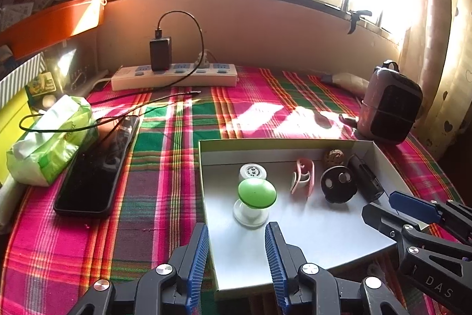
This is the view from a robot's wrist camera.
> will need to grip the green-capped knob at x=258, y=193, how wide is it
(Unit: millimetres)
32 mm.
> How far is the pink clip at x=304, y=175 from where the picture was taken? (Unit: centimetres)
22.3 cm.
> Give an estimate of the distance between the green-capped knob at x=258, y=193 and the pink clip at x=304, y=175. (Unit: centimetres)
7.5 cm.
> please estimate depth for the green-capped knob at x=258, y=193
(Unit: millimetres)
175 mm.
